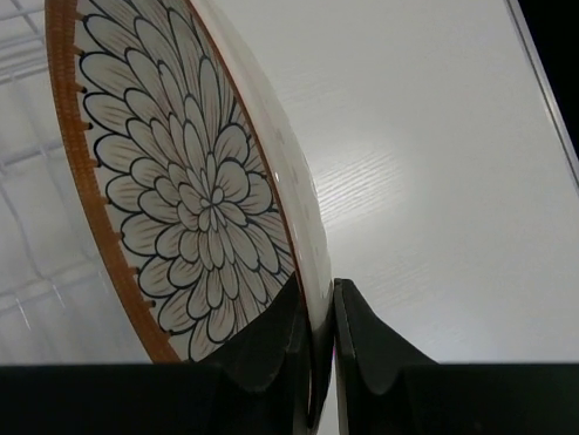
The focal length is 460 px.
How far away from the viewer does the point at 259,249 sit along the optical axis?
18.7cm

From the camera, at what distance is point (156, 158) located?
218 millimetres

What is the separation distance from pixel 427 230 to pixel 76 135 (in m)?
0.322

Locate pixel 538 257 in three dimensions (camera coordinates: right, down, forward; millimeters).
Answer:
(260, 42, 460)

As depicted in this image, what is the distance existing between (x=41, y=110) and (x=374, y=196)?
11.59 inches

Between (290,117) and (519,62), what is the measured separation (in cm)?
25.4

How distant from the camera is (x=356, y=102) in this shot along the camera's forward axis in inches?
17.13

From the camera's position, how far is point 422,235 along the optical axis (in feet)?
1.445

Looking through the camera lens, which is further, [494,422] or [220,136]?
[220,136]

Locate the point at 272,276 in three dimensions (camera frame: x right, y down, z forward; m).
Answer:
(-0.006, 0.023, 0.184)

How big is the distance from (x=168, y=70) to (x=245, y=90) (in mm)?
94

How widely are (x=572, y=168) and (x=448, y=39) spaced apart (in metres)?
0.195

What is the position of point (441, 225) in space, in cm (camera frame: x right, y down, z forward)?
(15.0, 0.8, 44.4)

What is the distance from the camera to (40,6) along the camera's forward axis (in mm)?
395

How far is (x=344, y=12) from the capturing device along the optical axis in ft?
1.431

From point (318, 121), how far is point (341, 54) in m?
0.069

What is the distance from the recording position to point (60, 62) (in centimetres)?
21.2

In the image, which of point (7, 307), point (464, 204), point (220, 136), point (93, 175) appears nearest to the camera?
point (220, 136)

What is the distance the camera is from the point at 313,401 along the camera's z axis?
10.8 cm

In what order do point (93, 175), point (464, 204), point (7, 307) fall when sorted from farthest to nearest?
point (464, 204), point (7, 307), point (93, 175)

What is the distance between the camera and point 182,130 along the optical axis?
7.85 inches

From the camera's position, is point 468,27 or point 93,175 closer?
point 93,175

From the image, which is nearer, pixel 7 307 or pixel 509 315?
pixel 7 307
